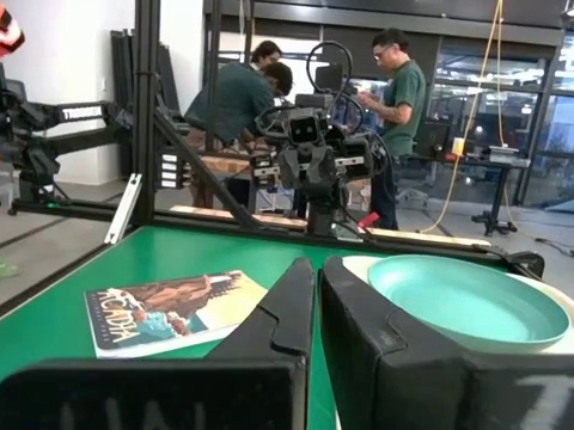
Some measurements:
Question: Depth to the table at (181, 270), please. Measure in meters. Roughly is fine. Just the number.
Answer: 0.6

Question: Guess how far point (172, 55) is from the lens. Measure in meters. Roughly is fine. Just the number.
Answer: 4.3

Question: How long would a straight line from point (275, 30) to the table at (181, 270) be in meters? Roughly is fine. Just the number.
Answer: 4.6

Question: Figure out the depth difference between point (482, 120) and the closer point (400, 253)
Measure in meters. Roughly is fine. Just the number.
Answer: 4.0

Question: In terms of distance to the camera, which is greater: point (370, 296) or point (275, 30)?
Answer: point (275, 30)

